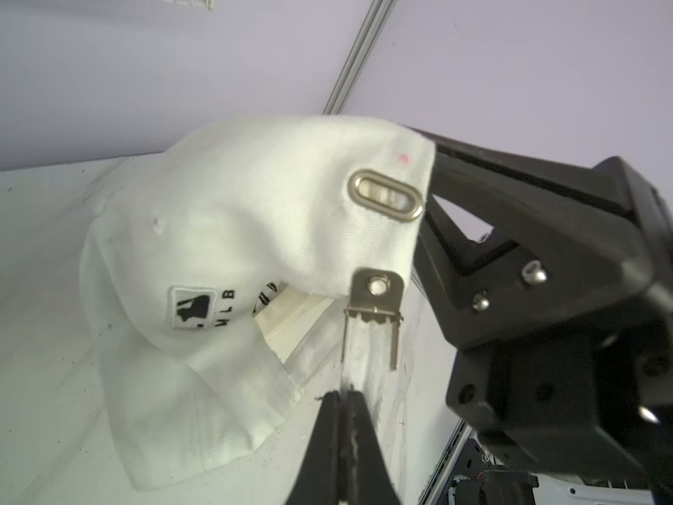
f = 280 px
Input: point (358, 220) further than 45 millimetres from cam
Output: yes
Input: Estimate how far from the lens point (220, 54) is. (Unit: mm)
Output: approximately 491 millimetres
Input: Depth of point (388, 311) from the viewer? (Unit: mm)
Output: approximately 91 millimetres
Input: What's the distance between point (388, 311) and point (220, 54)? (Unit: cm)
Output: approximately 56.6 centimetres
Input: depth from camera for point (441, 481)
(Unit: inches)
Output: approximately 17.6 inches
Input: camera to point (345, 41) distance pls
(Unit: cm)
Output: approximately 63.0 centimetres
